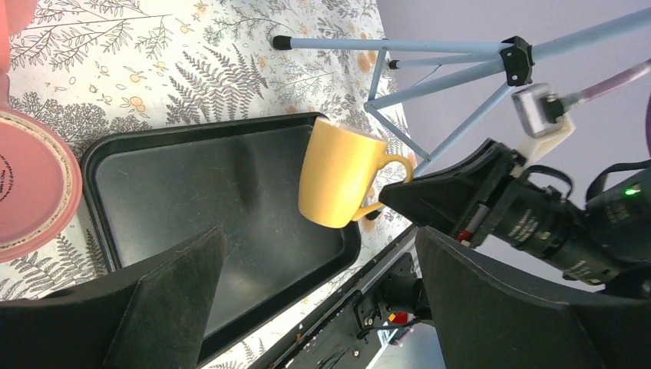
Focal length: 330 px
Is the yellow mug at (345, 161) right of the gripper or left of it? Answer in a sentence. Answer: The lateral correction needed for the yellow mug at (345, 161) is to the right.
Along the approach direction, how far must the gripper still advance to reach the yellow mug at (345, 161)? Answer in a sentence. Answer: Looking down the gripper's axis, the fingertips are behind the yellow mug at (345, 161) by 13.7 centimetres.
